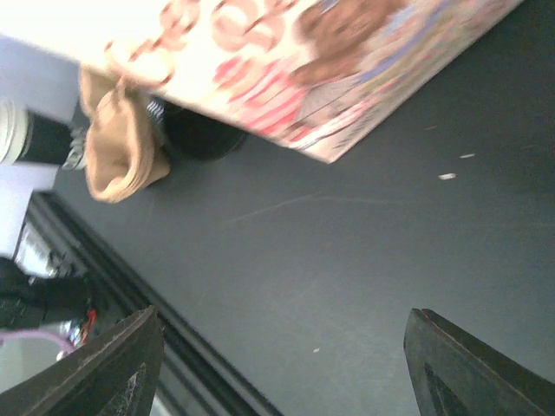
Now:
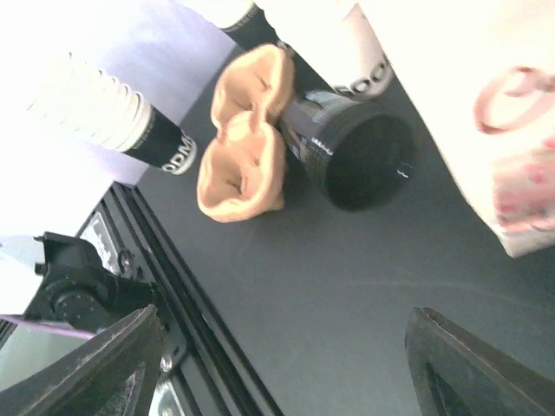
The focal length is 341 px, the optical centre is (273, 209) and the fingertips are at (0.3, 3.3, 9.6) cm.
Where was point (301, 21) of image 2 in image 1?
out of view
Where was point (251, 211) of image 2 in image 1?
[132, 184]
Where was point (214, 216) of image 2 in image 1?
[107, 198]
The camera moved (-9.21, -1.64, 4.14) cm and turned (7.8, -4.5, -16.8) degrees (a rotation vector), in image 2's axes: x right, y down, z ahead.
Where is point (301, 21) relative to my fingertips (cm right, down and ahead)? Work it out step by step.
In image 1: out of view, so can't triangulate
Depth by eye ≈ 27.2 cm
Right of the camera ≈ 2.2 cm
Down from the camera ≈ -15.2 cm
Offset = (right, down, depth) - fingertips = (2.2, -15.2, 27.2) - (0.3, 3.3, 9.6) = (1.9, -18.5, 17.6) cm
Between the fingers? no
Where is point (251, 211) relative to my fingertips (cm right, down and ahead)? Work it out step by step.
In image 1: (132, 184)
Lens distortion: small
Corrected for the turn = (132, 184) rotated by (-7.8, 4.5, 16.8) degrees = (169, 195)
Parallax in x = 169 - 251 = -82 px
Pixels from centre = 169 - 273 = -104 px
Depth = (focal length · move right - pixels from centre · move ahead) / parallax = (341 · (-9.21) - (-104) · 4.14) / (-82) = (-3140.61 - (-430.56)) / (-82) = -2710.05 / (-82) = 33.0 cm
Right of the camera = (x - centre x) · depth / focal length = (251 - 273) · 33.0 / 341 = -2.1 cm
Down from the camera = (y - centre y) · depth / focal length = (211 - 209) · 33.0 / 341 = 0.2 cm
Offset = (right, down, depth) - fingertips = (-2.1, 0.2, 33.0) - (0.3, 3.3, 9.6) = (-2.4, -3.1, 23.4) cm
Between the fingers? no
